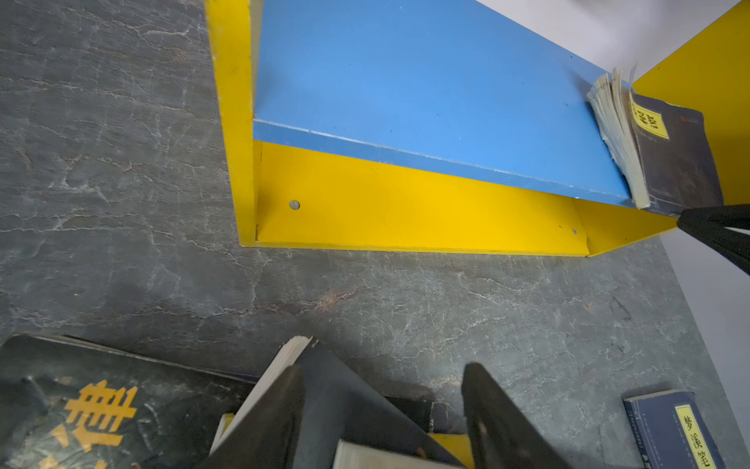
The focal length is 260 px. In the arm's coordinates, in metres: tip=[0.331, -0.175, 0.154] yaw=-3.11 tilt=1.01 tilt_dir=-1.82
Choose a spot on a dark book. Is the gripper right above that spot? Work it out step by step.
Dark book: at (345, 385)
Going straight down, the gripper lands at: (332, 381)
Error right in the picture ≈ 0.008 m
Error up in the picture ≈ -0.002 m
Picture right, in the arm's axes = (cos(yaw), sin(yaw)) = (cos(-3.11), sin(-3.11)) = (-1.000, -0.032)
Picture up, in the arm's axes = (-sin(yaw), cos(yaw)) = (0.032, -1.000)
Move = error right × picture right + error up × picture up = 0.008 × (-1.000, -0.032) + (-0.002) × (0.032, -1.000) = (-0.008, 0.002) m
Target = tip + move = (0.331, -0.175) + (-0.008, 0.002) = (0.323, -0.173) m
Distance to move = √((-0.008)² + 0.002²) = 0.008 m
Lined up (within 0.02 m)? 0.008 < 0.02, so yes
